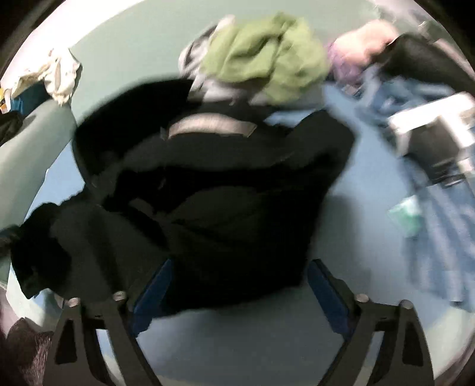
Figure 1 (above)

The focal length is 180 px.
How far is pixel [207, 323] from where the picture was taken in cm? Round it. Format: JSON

{"value_cm": 11}

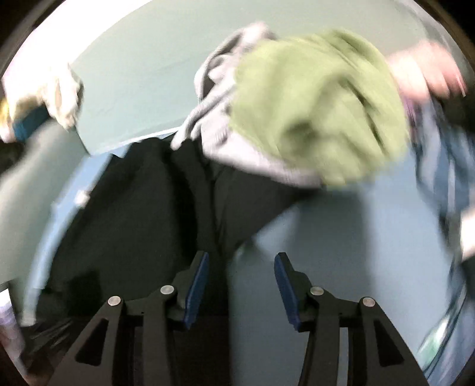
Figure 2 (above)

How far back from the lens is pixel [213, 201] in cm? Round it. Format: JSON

{"value_cm": 23}

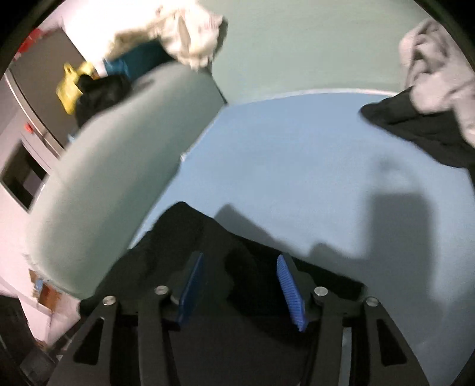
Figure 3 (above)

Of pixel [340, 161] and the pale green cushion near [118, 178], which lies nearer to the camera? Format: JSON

{"value": "pixel [340, 161]"}

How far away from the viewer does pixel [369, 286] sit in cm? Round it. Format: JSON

{"value_cm": 11}

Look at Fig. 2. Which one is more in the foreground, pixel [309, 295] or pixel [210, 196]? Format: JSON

{"value": "pixel [309, 295]"}

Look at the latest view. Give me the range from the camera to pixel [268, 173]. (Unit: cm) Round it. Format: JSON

{"value_cm": 23}

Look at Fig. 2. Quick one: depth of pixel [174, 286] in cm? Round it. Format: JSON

{"value_cm": 8}

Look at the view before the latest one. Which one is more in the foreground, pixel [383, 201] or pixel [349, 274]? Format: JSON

{"value": "pixel [349, 274]"}

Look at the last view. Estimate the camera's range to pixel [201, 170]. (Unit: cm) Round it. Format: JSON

{"value_cm": 31}

